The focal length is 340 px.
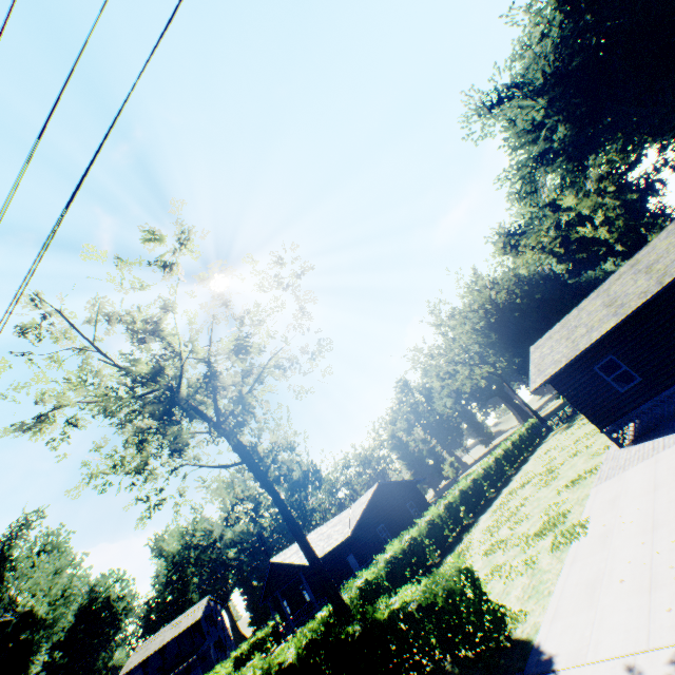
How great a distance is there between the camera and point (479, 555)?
17047mm

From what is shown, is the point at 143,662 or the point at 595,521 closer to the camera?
the point at 595,521

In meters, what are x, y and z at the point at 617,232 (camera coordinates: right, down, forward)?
(32.20, -12.07, 38.81)

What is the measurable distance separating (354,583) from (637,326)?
1969 cm

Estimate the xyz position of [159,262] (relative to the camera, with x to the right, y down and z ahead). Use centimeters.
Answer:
(-1030, -437, 1956)

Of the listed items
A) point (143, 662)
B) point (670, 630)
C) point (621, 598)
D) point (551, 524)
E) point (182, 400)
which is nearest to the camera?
point (670, 630)

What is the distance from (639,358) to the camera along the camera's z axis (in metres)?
15.8

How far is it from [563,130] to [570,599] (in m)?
38.2

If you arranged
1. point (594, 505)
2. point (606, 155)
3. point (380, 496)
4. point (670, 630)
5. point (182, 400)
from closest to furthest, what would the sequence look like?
point (670, 630) < point (594, 505) < point (182, 400) < point (380, 496) < point (606, 155)

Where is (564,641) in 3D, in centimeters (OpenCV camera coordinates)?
(494, 661, 733)

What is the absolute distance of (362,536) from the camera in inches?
1166

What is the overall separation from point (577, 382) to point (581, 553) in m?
9.86

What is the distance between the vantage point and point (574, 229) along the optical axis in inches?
1885

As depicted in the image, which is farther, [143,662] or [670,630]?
[143,662]

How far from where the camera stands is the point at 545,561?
1136 centimetres

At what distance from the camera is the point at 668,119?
33.7 meters

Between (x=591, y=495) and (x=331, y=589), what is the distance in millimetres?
12688

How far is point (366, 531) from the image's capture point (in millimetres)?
30156

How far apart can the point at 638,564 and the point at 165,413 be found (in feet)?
64.1

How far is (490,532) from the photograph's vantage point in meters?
19.2

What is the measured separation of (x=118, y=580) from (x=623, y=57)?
98797 millimetres

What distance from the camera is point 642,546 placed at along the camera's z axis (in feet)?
27.6
